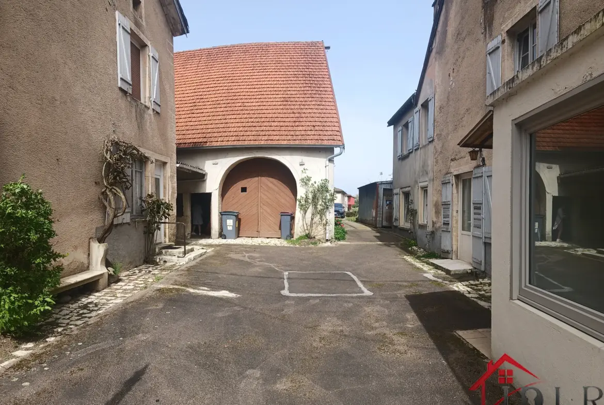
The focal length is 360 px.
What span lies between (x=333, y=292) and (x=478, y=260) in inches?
127

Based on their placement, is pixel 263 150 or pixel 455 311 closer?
pixel 455 311

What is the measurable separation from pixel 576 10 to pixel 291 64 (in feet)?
36.4

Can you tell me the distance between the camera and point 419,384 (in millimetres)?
2988

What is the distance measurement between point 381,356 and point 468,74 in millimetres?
6743

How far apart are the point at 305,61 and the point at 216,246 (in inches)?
336

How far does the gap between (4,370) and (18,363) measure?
0.13 metres

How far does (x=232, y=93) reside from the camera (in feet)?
46.2

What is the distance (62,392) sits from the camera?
2.77m

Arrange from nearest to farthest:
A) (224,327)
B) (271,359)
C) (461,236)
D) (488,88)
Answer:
1. (271,359)
2. (224,327)
3. (488,88)
4. (461,236)

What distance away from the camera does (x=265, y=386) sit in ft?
9.61

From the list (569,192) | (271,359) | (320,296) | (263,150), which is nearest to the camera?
(569,192)

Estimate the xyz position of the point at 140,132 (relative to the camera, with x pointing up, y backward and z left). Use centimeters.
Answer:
(150, -769, 349)

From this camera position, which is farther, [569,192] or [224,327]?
[224,327]

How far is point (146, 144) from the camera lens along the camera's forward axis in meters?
8.01

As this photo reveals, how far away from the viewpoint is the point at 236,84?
47.1ft

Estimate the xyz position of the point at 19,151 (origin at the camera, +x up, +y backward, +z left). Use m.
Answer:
(0.63, -4.39, 3.48)

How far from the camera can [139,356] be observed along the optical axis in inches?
134

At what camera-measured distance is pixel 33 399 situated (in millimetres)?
2676

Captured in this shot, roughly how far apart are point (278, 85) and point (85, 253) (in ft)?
33.1

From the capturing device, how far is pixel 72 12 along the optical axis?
5465 mm

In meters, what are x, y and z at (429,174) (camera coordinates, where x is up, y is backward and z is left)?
(0.82, -10.43, -3.73)

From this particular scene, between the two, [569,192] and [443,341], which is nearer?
[569,192]
